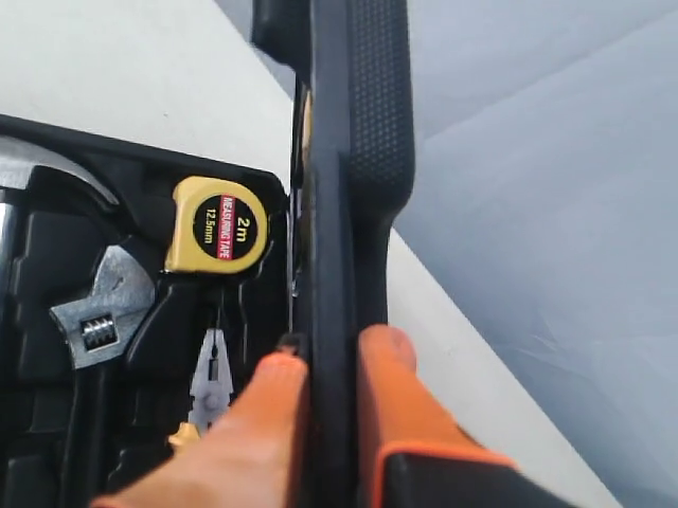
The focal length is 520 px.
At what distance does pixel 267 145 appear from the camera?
0.375 m

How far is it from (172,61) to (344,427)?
0.309 m

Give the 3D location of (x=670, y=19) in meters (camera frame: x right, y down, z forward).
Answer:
(0.182, -0.117, 0.288)

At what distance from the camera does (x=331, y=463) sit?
0.333ft

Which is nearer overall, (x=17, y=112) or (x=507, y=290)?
(x=17, y=112)

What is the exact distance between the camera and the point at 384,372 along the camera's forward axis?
0.315 feet

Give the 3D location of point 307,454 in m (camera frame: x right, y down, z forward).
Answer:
(-0.006, 0.043, 0.101)

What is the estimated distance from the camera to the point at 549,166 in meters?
0.391

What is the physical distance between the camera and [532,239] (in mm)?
445

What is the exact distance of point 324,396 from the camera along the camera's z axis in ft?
0.338

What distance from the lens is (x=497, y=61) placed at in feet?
1.173

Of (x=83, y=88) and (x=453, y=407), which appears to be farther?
(x=453, y=407)

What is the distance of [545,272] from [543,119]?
6.05 inches

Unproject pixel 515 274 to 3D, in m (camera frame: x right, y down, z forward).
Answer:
(0.163, 0.039, 0.482)

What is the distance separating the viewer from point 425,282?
0.433m

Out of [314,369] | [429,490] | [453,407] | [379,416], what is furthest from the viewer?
[453,407]

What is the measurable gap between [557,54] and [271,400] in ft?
1.057

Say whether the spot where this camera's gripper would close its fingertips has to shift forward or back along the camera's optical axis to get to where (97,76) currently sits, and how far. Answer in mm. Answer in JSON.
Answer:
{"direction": "forward", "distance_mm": 197}

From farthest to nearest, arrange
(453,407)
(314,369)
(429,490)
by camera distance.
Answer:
(453,407) > (314,369) > (429,490)

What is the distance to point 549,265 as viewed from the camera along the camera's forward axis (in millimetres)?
454

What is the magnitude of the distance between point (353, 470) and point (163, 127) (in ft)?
0.929

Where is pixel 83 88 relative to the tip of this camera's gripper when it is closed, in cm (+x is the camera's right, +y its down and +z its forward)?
(-15.0, -11.7, 19.1)

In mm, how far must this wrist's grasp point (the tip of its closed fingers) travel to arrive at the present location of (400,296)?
298

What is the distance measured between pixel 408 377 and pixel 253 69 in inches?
13.07

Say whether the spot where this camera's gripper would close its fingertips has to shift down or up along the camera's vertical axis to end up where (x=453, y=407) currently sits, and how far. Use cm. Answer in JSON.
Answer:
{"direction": "down", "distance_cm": 10.9}

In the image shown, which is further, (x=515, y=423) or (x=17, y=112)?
(x=515, y=423)

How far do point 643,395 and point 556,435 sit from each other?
95mm
